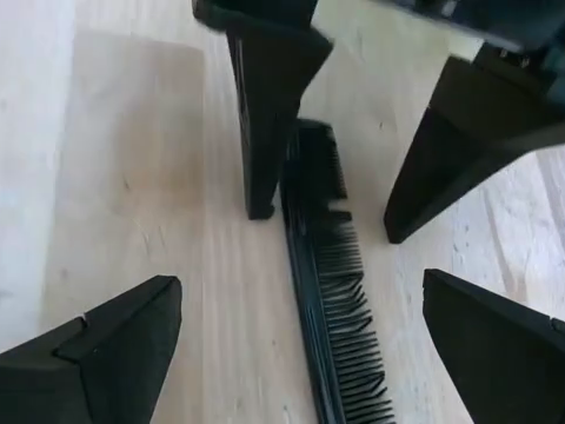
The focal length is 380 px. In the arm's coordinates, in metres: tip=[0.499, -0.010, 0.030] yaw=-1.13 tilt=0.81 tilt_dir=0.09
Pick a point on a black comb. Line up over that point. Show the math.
Black comb: at (324, 296)
Where the gripper would land: (262, 302)
Error right in the picture ≈ 0.025 m
Error up in the picture ≈ 0.003 m
Picture right, in the arm's axes = (cos(yaw), sin(yaw)) = (cos(-1.13), sin(-1.13)) = (0.427, -0.904)
Picture up, in the arm's axes = (-sin(yaw), cos(yaw)) = (0.904, 0.427)
Move = error right · picture right + error up · picture up = 0.025 · (0.427, -0.904) + 0.003 · (0.904, 0.427) = (0.013, -0.021) m
Target = tip + move = (0.499, -0.010) + (0.013, -0.021) = (0.512, -0.031) m
Length of the move = √(0.013² + (-0.021)²) = 0.025 m
Lined up to begin with (within 0.02 m)? 0.025 ≥ 0.02, so no
